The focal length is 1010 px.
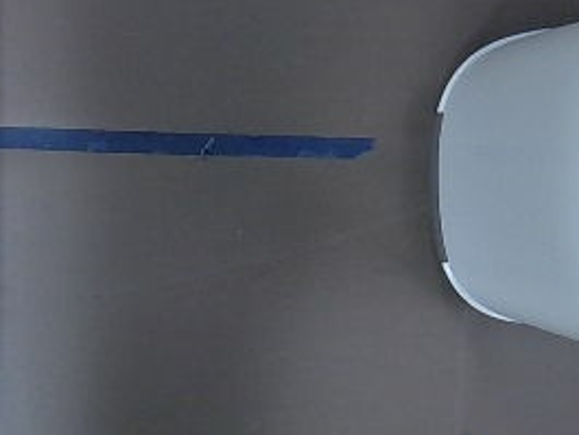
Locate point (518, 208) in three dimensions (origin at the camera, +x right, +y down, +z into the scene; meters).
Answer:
(0.089, -0.003, 0.402)

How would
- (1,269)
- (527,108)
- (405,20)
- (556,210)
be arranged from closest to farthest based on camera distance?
(556,210), (527,108), (1,269), (405,20)

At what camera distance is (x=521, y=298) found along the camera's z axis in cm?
42.1

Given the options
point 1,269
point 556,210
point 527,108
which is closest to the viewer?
point 556,210

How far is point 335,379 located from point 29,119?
19.3 centimetres

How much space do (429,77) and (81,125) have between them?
16.7 cm

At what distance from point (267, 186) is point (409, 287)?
0.284ft

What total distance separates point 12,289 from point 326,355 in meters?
0.15

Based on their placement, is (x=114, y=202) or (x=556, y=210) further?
(x=114, y=202)

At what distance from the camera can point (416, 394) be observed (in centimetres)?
50.6

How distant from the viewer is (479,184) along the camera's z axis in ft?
1.45

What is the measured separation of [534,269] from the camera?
0.40 meters

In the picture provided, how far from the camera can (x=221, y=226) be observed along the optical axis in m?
0.48

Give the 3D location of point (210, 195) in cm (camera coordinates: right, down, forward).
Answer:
(-3.7, -1.0, 48.1)

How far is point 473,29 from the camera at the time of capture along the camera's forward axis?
0.50 metres

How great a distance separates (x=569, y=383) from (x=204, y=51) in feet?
0.81

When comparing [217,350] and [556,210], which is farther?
[217,350]

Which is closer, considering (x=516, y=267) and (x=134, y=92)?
(x=516, y=267)

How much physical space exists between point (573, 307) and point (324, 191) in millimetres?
154

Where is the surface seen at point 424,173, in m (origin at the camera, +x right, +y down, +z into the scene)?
(0.065, -0.021, 0.500)

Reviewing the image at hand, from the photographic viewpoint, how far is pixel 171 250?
18.87 inches

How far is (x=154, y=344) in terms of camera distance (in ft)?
1.57

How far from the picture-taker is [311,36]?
1.596 ft
